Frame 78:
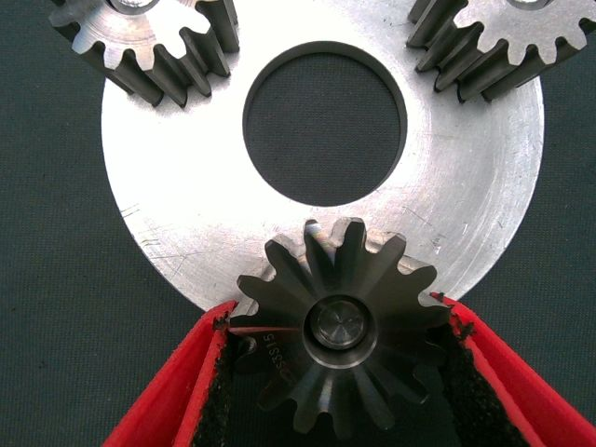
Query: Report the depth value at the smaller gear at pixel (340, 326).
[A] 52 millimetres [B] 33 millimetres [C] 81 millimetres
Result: C
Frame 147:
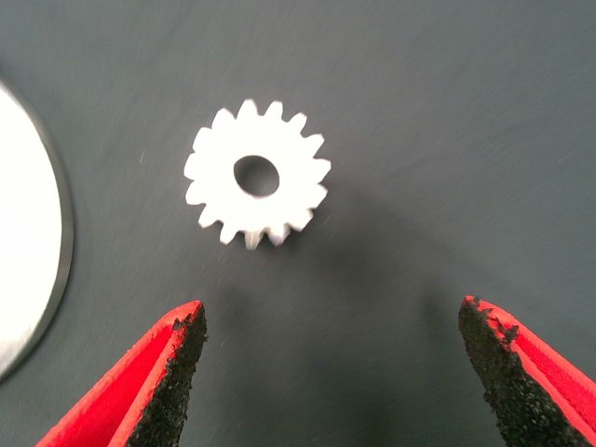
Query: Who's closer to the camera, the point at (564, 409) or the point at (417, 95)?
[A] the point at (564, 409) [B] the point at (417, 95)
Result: A
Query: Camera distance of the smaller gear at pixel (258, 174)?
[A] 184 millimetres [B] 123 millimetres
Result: B
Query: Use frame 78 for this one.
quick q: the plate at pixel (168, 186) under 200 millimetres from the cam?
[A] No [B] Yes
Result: B
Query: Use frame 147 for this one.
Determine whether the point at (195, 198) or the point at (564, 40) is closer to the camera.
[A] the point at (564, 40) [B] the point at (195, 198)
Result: B
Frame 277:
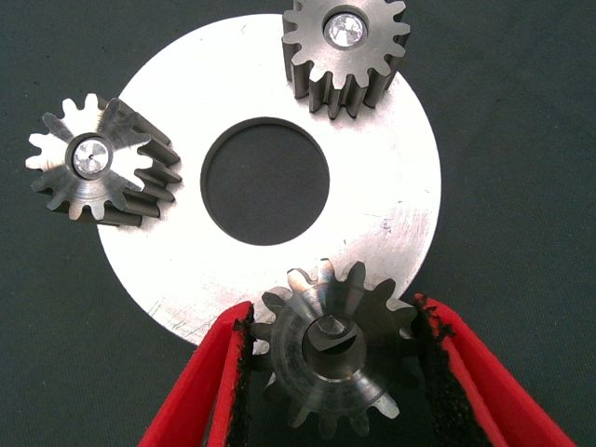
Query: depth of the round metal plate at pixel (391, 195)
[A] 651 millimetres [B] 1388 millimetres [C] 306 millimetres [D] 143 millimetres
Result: D
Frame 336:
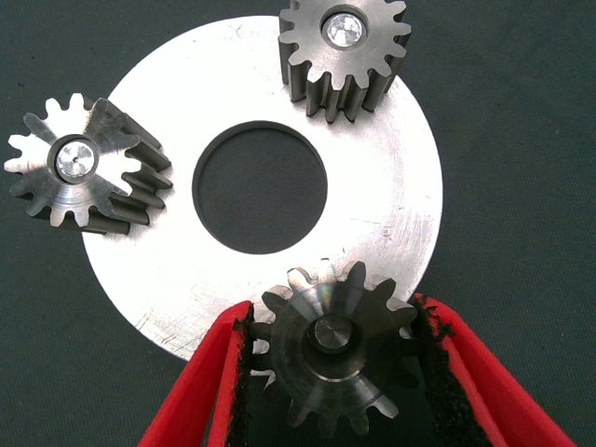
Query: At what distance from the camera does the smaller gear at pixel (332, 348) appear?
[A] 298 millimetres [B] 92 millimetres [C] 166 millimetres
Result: B
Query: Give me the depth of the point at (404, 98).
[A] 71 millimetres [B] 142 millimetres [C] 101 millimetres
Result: B
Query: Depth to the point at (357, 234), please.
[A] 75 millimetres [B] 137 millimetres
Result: B
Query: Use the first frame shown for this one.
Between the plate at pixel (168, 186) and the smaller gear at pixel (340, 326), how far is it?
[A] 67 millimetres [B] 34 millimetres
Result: A
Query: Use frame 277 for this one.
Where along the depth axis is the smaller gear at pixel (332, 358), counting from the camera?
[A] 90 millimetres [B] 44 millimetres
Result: A
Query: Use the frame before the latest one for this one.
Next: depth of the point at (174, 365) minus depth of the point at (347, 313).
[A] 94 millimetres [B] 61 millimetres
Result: B
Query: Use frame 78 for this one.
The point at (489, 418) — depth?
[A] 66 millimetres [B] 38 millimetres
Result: A
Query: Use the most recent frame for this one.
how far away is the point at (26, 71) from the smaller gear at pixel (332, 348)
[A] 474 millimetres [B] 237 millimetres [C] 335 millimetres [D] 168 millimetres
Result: D
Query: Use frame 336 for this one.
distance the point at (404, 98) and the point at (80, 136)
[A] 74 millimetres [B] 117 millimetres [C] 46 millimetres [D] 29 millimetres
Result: B
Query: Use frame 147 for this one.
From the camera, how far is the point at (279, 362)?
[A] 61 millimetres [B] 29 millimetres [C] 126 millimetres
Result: C
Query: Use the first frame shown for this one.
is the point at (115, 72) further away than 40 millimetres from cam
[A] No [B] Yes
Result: B
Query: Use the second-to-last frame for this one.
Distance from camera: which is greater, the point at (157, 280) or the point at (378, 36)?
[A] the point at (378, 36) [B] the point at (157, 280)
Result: B
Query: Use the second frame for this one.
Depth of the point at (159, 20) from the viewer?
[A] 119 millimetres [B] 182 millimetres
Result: A
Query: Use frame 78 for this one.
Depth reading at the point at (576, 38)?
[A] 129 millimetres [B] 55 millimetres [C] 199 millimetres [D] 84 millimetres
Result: D
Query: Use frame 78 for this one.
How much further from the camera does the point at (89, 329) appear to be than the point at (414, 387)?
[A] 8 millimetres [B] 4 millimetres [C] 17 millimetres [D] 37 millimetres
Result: D
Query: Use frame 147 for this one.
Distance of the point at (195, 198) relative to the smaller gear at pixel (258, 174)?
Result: 23 millimetres
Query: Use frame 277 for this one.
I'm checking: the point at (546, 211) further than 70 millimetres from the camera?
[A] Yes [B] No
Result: A
